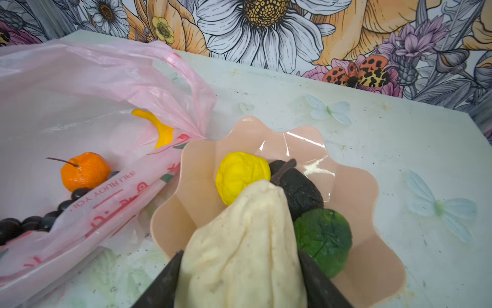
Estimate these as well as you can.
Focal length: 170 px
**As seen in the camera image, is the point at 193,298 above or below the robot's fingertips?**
In the camera image, the point at 193,298 is below the robot's fingertips.

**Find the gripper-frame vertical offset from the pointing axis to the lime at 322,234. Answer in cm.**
In gripper coordinates, the vertical correction needed to align with the lime at 322,234 is 4.6 centimetres down.

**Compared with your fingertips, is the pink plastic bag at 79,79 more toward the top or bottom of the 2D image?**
The pink plastic bag at 79,79 is closer to the top edge than the fingertips.

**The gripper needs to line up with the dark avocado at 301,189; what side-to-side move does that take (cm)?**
That's 7.5 centimetres to the right.

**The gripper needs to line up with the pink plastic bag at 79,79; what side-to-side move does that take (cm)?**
That's 21.1 centimetres to the left.

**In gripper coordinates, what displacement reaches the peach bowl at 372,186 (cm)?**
Shift 16.1 centimetres to the right, 2.9 centimetres down and 11.0 centimetres forward.

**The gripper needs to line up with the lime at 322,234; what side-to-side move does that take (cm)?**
That's 8.1 centimetres to the right.

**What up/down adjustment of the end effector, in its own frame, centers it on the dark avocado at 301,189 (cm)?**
Shift 3.3 centimetres down.

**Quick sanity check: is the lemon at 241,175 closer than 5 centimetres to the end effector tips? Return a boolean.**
False

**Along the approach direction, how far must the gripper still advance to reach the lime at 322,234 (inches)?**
2.3 inches along the approach axis.

